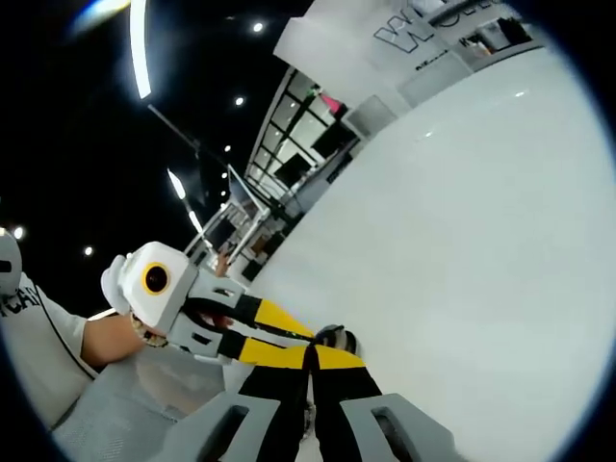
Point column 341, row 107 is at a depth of 203 centimeters.
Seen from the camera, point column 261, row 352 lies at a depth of 13 centimeters.
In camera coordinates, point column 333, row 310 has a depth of 19 centimeters.
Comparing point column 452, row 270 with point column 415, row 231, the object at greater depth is point column 415, row 231.
